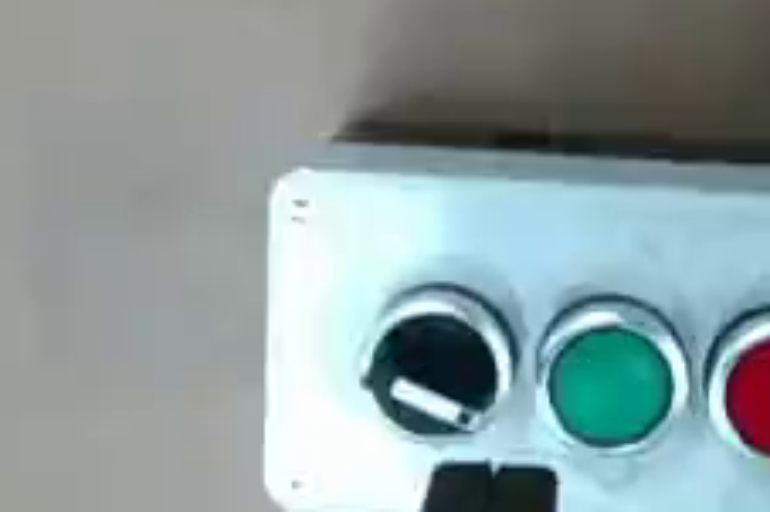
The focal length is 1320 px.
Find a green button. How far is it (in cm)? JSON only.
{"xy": [612, 388], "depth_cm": 24.9}
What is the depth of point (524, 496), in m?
0.144
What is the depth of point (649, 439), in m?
0.248
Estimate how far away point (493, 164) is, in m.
0.270
